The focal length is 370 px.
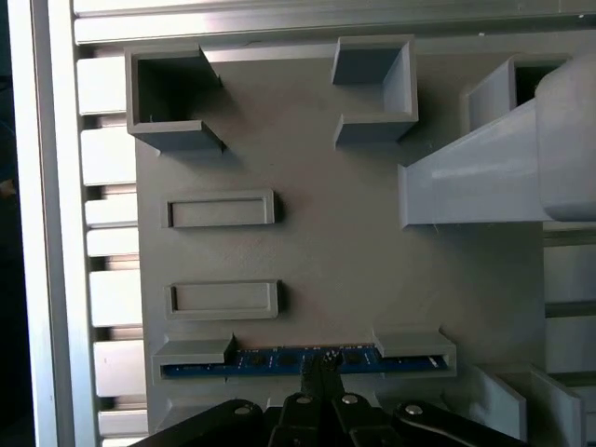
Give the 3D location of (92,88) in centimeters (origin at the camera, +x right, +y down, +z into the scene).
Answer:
(-11.4, -7.8, 20.3)

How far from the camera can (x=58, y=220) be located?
206 millimetres

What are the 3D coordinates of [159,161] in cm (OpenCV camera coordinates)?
(-7.4, -3.6, 19.9)

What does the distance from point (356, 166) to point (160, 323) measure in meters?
0.14

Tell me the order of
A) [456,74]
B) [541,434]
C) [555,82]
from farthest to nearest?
[456,74]
[541,434]
[555,82]

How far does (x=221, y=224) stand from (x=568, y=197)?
15.2cm

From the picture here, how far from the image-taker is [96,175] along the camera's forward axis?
204 mm

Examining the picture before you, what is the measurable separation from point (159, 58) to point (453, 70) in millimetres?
149

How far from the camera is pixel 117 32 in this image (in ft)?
0.67

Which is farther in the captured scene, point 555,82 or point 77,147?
point 77,147

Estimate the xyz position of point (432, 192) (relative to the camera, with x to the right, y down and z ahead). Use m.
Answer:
(0.056, -0.015, 0.151)

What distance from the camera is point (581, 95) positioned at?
0.06 metres

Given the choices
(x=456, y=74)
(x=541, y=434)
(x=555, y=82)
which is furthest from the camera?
(x=456, y=74)

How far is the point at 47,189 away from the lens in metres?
0.20

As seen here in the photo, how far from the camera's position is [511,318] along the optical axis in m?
0.20

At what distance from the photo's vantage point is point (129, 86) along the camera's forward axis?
0.528 feet

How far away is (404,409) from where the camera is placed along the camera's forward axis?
11.1 centimetres

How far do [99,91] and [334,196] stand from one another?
0.469 ft

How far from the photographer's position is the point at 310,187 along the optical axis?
19.7 centimetres

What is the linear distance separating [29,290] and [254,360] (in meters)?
0.14

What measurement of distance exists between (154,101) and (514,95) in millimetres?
163

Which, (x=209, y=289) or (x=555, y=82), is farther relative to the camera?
(x=209, y=289)

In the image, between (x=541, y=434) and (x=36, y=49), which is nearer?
(x=541, y=434)
